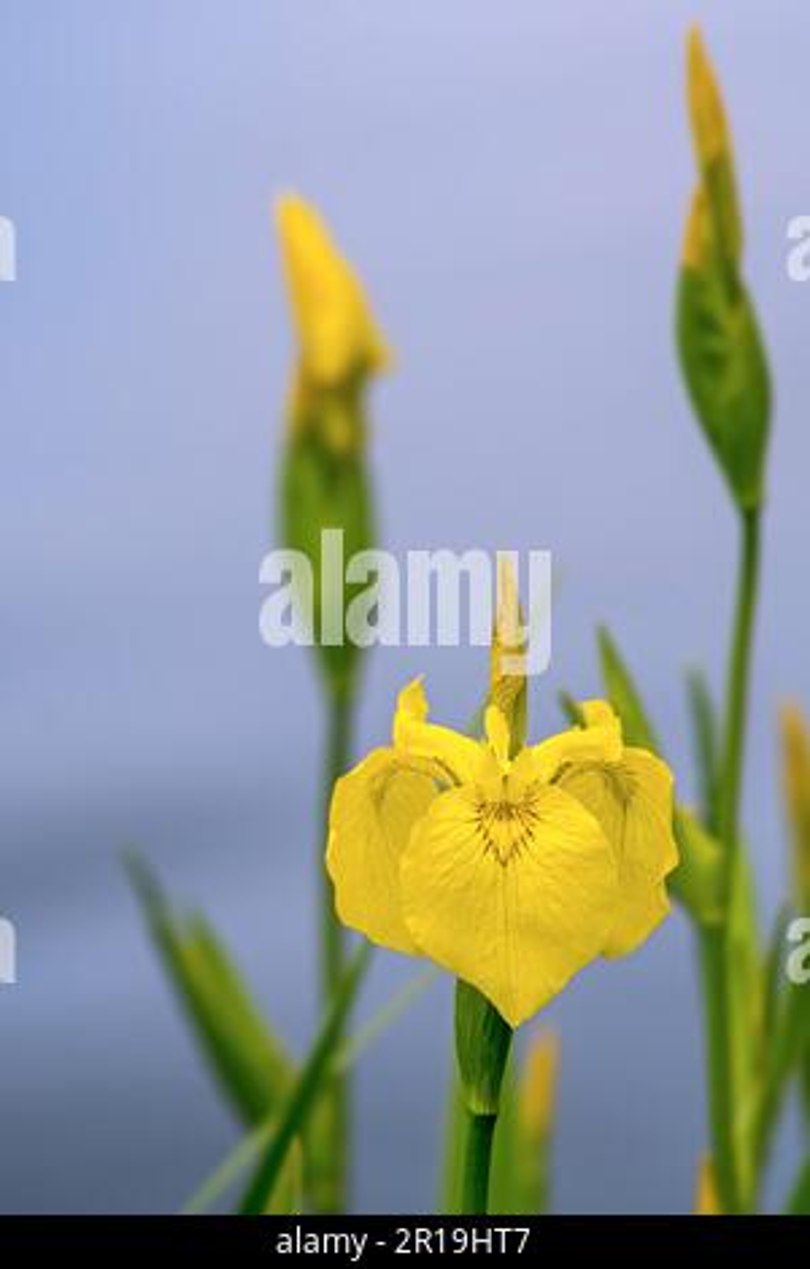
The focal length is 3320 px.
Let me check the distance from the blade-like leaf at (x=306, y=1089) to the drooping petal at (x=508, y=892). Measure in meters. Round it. 0.17 m
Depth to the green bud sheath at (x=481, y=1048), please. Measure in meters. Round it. 0.72 m
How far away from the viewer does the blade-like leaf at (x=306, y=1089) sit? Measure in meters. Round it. 0.86 m
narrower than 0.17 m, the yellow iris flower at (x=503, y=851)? Yes
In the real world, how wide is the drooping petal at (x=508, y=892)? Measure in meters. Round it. 0.05 m
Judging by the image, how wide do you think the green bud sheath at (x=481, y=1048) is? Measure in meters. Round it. 0.01 m
